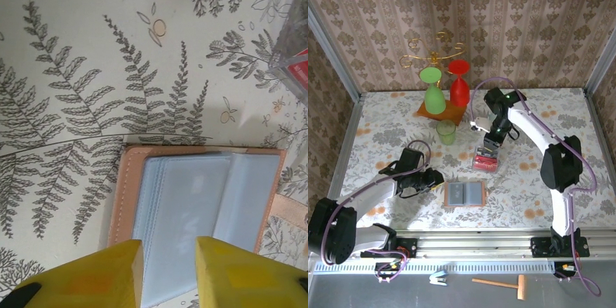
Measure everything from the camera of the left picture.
Input: What depth would a depth sensor at the camera report for the counter seen at 42,88?
A. 55 millimetres B. 104 millimetres
Output: B
Input: What's the spatial distance between the counter seen at 42,88 and the open card holder seen at 197,207?
A. 208 millimetres B. 108 millimetres
Output: B
Input: How do the spot at 94,25 and the spot at 219,20 compare, which is closer to the camera?
A. the spot at 94,25 B. the spot at 219,20
Output: A
Input: Along the viewing direction, how far away is the spot at 133,159?
A. 51 millimetres B. 32 millimetres C. 132 millimetres D. 82 millimetres
Output: C
Input: Could you tell me how far apart the spot at 219,20 and the spot at 276,160 really are?
A. 171 millimetres B. 246 millimetres C. 119 millimetres
Output: C
Input: What's the camera's distance to the open card holder seen at 197,207?
A. 91 millimetres B. 165 millimetres
Output: B
Input: If I'm looking through this camera, how far away is the spot at 129,232?
A. 143 millimetres B. 93 millimetres C. 221 millimetres D. 60 millimetres
Output: A
Input: From where this photo was taken, how far away is the spot at 276,160?
A. 106 millimetres B. 214 millimetres C. 53 millimetres
Output: B
